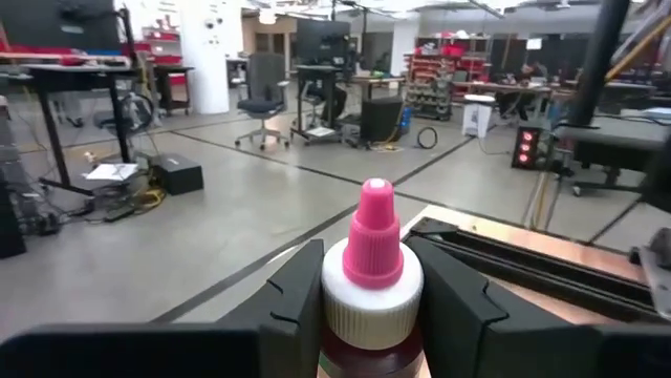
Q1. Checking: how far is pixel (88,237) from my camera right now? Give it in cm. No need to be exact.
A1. Looks like 216 cm.

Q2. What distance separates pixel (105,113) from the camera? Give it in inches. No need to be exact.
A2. It's about 123 in away.

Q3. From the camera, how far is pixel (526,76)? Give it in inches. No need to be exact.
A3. Its depth is about 197 in.

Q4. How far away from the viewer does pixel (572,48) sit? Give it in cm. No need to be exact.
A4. About 472 cm.

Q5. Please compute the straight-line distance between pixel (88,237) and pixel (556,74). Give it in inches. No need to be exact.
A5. That's roughly 231 in.

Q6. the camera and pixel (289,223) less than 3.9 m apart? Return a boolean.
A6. True

